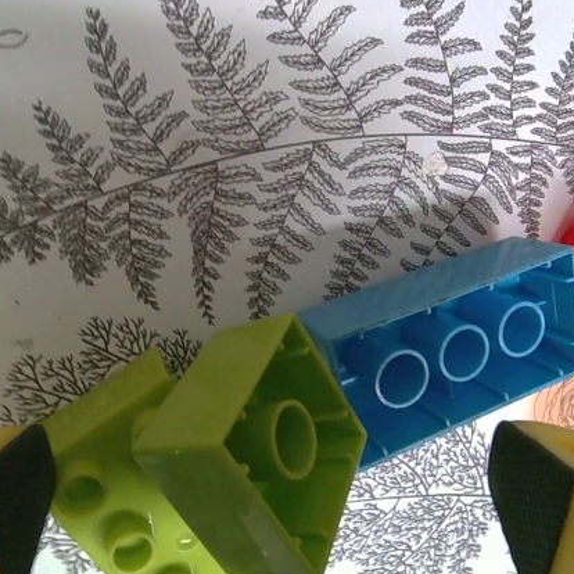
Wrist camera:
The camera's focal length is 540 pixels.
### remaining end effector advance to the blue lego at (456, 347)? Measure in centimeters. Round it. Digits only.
3

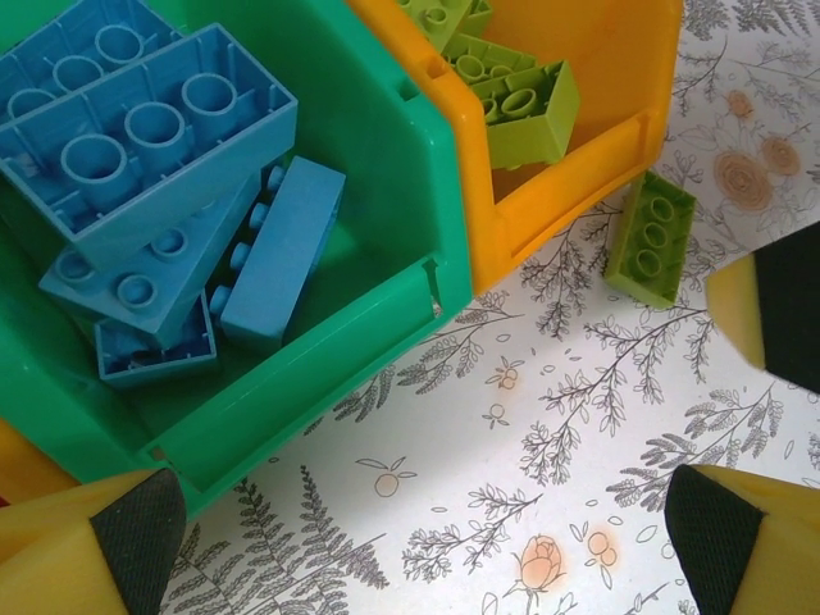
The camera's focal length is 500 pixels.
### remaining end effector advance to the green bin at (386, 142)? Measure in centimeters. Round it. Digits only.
8

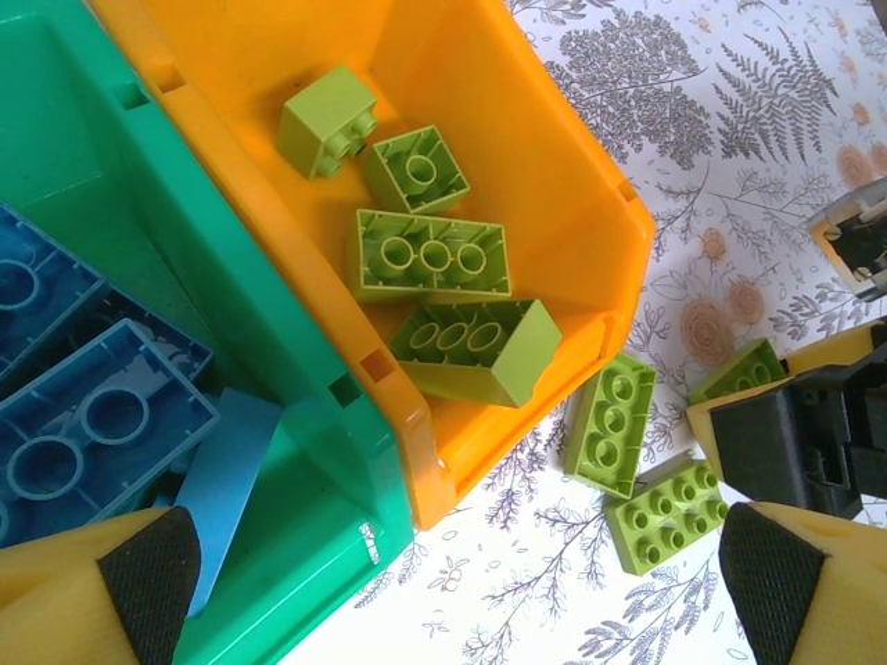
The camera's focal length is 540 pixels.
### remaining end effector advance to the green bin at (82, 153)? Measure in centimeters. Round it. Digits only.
12

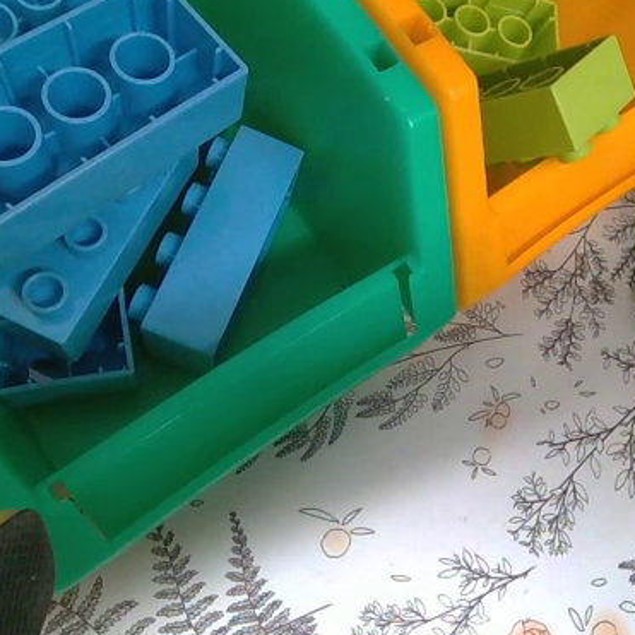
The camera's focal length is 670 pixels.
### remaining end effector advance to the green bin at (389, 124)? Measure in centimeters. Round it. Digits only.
8

